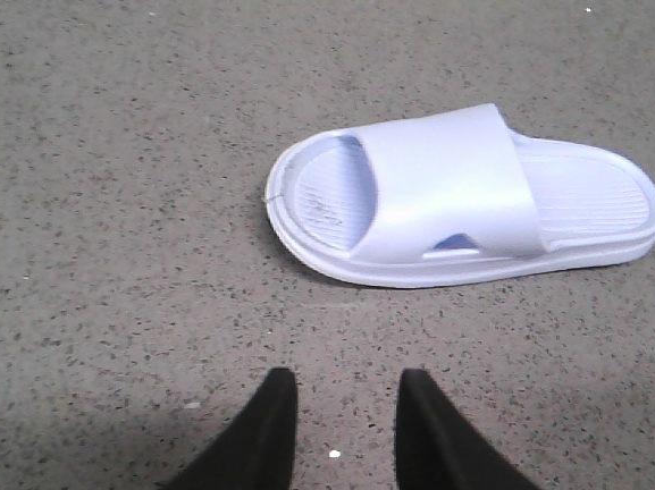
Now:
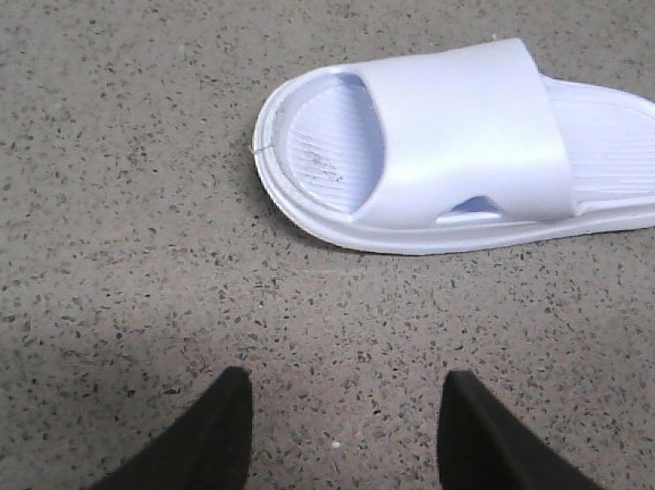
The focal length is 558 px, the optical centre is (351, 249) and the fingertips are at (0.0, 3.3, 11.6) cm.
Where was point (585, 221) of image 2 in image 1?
[558, 258]
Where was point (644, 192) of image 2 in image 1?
[611, 231]
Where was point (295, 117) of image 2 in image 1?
[301, 172]
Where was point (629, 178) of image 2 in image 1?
[598, 220]
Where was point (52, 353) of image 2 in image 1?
[91, 372]
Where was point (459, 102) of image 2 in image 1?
[440, 156]
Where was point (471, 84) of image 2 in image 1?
[451, 141]
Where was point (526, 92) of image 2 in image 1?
[497, 146]
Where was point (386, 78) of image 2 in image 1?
[378, 138]
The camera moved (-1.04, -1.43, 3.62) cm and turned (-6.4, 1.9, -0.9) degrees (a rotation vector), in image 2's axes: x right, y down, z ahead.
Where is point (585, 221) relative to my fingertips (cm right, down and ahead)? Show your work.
Same point in image 1: (558, 258)
Lens distortion: small
Without the rotation = (558, 258) rotated by (6.4, -1.9, 0.9) degrees = (538, 199)
Shift in x = 538 − 585 = -47 px
Pixels from centre = 538 − 351 = 187 px
Depth = (focal length × move right − pixels from centre × move ahead) ÷ shift = (558 × (-1.04) − 187 × 3.62) ÷ (-47) = (-580.32 − 676.94) ÷ (-47) = -1257.26 ÷ (-47) = 26.8 cm
Right of the camera = (x − centre x) × depth ÷ focal length = (585 − 351) × 26.8 ÷ 558 = 11.2 cm
Down from the camera = (y − centre y) × depth ÷ focal length = (221 − 249) × 26.8 ÷ 558 = -1.3 cm
From the fingertips = (right, down, depth) − fingertips = (11.2, -1.3, 26.8) − (0.0, 3.3, 11.6) = (11.2, -4.6, 15.2) cm
If I closed now, would that point be between the fingertips? no
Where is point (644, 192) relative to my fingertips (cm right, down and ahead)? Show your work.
Same point in image 1: (611, 231)
Lens distortion: small
Without the rotation = (611, 231) rotated by (6.4, -1.9, 0.9) degrees = (592, 173)
Shift in x = 592 − 644 = -52 px
Pixels from centre = 592 − 351 = 241 px
Depth = (focal length × move right − pixels from centre × move ahead) ÷ shift = (558 × (-1.04) − 241 × 3.62) ÷ (-52) = (-580.32 − 872.42) ÷ (-52) = -1452.74 ÷ (-52) = 27.9 cm
Right of the camera ≈ 14.5 cm
Down from the camera ≈ -2.8 cm
From the fingertips = (right, down, depth) − fingertips = (14.5, -2.8, 27.9) − (0.0, 3.3, 11.6) = (14.5, -6.1, 16.3) cm
If I closed now, would that point be between the fingertips? no
